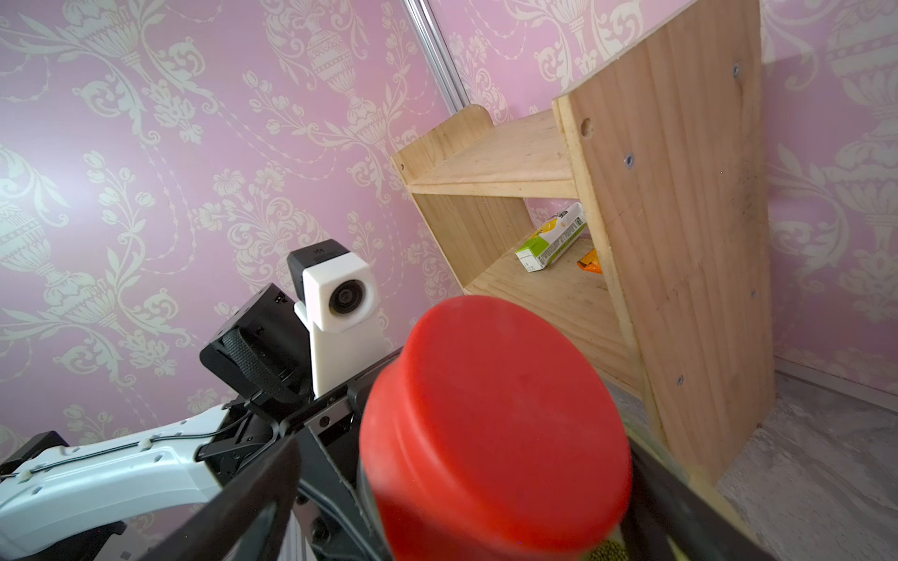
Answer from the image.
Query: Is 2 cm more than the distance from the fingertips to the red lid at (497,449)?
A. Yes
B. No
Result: B
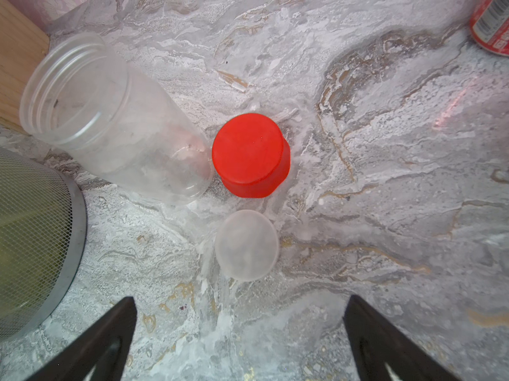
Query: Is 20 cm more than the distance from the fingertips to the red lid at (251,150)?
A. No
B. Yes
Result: B
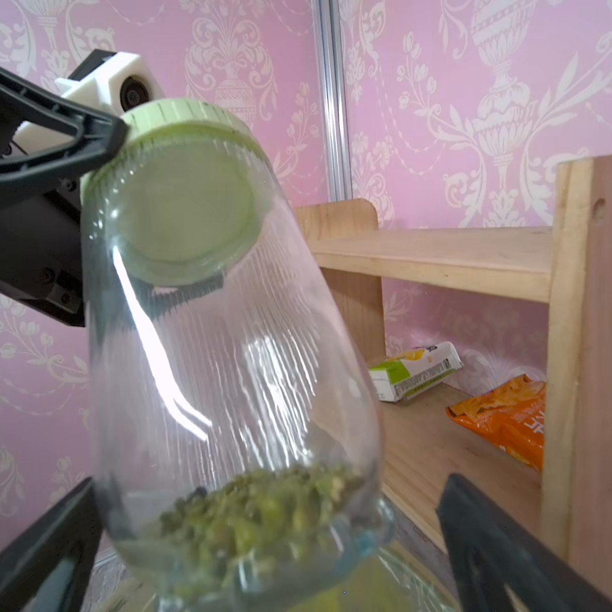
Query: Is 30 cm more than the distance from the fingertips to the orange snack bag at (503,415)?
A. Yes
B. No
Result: B
